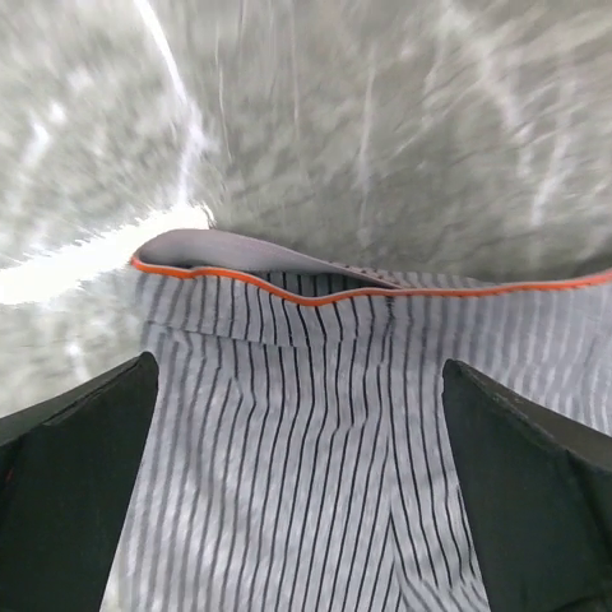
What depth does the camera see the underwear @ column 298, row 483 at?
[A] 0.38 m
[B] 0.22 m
[B] 0.22 m
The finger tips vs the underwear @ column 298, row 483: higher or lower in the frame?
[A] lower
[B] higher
[B] higher
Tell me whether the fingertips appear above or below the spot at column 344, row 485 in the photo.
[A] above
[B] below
[A] above
